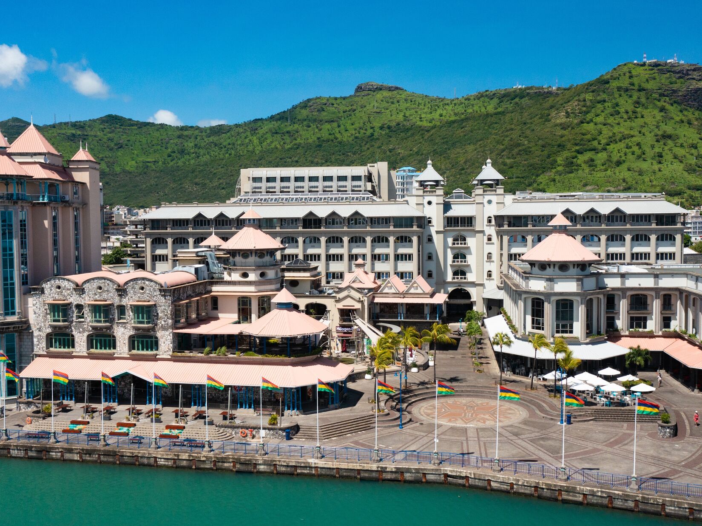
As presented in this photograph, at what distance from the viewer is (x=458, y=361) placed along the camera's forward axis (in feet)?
220

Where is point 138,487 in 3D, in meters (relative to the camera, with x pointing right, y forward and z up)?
(-13.55, 40.57, -14.30)

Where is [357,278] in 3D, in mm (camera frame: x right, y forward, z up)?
(803, 75634, -1850)

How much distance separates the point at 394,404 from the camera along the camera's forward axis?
51.3m

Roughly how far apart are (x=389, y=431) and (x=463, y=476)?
8.27 m

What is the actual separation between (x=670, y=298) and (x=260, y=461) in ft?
143

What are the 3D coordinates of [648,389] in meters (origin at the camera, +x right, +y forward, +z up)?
(23.10, 49.82, -9.84)

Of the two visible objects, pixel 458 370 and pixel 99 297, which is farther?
pixel 458 370

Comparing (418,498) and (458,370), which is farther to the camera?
(458,370)

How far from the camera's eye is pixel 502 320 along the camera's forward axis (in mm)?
72145

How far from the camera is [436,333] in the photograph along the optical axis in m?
63.4

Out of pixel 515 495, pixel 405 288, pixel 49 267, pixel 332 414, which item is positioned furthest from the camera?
pixel 405 288

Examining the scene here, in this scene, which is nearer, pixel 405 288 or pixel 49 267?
pixel 49 267

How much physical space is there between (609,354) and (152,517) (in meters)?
40.5

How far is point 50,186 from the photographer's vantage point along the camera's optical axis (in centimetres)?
5955

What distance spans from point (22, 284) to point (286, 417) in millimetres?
26427

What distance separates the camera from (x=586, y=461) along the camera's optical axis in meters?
39.7

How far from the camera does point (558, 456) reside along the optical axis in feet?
133

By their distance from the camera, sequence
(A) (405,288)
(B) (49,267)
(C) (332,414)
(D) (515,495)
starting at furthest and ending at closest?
(A) (405,288), (B) (49,267), (C) (332,414), (D) (515,495)

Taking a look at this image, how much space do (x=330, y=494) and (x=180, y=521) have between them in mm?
8901

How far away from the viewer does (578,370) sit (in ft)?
188

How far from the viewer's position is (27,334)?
2149 inches

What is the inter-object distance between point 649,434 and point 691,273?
23.0m
